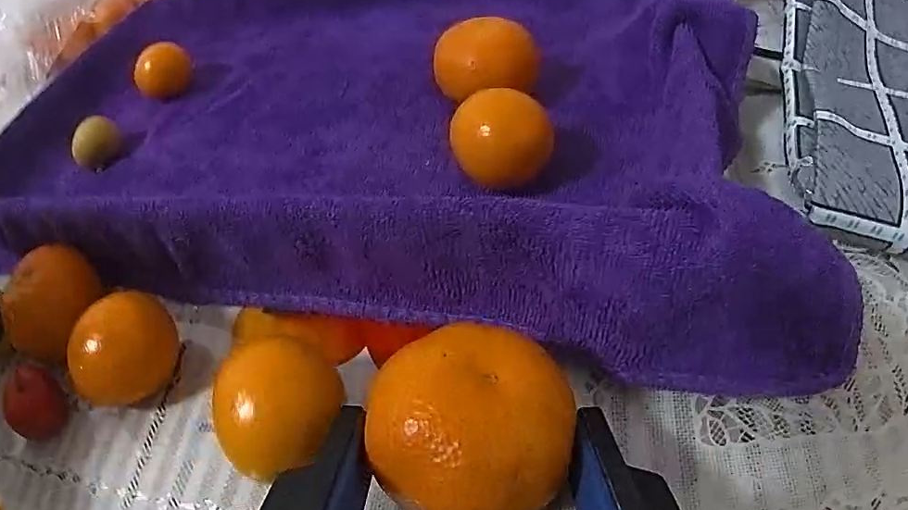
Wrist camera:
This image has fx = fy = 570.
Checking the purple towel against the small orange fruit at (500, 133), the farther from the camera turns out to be the purple towel.
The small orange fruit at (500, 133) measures 3.2 cm across.
